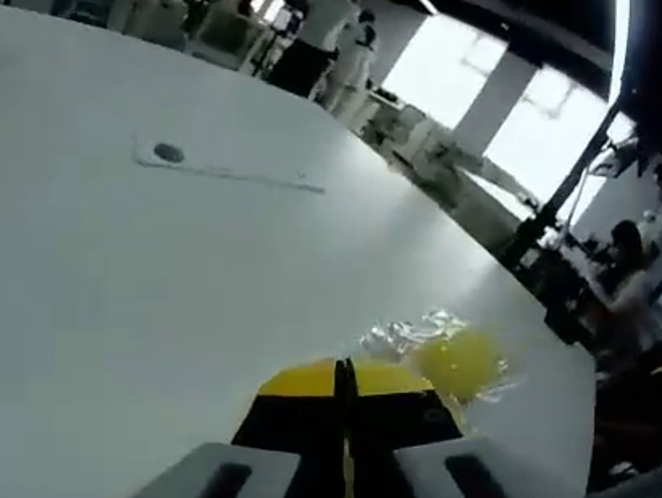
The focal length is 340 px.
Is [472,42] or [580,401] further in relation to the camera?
[472,42]

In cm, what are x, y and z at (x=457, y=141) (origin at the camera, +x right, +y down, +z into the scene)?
(190.5, -157.1, 469.0)

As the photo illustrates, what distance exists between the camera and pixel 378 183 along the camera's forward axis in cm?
74.6

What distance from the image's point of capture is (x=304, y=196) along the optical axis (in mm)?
484

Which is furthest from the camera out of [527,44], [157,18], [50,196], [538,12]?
[527,44]

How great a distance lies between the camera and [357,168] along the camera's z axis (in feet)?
2.463

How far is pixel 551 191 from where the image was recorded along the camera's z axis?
3.901 meters

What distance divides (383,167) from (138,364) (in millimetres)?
828

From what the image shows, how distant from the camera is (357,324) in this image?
0.323m

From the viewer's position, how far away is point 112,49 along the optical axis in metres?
0.519

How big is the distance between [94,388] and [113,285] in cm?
8.1

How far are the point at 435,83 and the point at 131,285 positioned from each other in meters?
5.637

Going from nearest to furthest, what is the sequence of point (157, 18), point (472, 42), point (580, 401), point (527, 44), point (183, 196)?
point (183, 196) → point (580, 401) → point (157, 18) → point (527, 44) → point (472, 42)

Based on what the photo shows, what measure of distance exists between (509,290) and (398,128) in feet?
14.144

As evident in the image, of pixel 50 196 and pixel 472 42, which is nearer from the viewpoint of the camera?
pixel 50 196

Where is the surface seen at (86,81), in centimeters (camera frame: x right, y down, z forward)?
(-37.2, -23.1, 36.9)

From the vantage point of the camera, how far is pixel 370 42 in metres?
3.109

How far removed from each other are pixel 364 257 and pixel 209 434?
30.4 centimetres

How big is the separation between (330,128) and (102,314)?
86.3cm

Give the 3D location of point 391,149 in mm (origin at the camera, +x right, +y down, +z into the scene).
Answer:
(846, -1374, 4573)

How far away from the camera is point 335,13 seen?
2.189 meters

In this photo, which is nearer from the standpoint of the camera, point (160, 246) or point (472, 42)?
point (160, 246)

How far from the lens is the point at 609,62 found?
246.5cm
